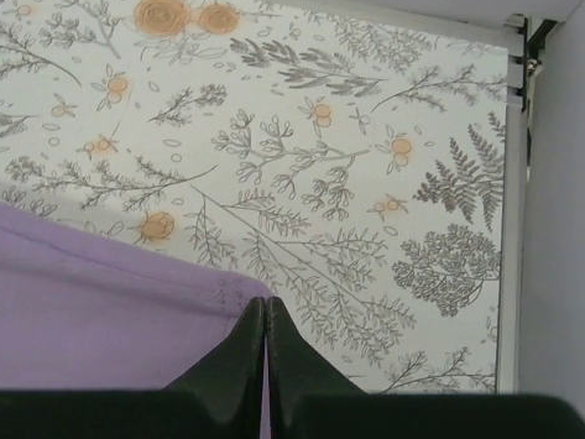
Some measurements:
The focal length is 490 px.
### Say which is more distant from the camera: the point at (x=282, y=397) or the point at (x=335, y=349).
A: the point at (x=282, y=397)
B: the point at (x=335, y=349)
B

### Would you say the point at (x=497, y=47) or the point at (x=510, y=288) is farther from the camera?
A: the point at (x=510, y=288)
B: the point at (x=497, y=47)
B

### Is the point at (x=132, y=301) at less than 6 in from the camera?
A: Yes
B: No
B

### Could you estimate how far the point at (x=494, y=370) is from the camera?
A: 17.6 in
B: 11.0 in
B

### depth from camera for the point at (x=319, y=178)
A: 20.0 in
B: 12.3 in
B

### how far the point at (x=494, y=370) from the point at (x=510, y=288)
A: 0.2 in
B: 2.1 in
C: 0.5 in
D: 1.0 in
B

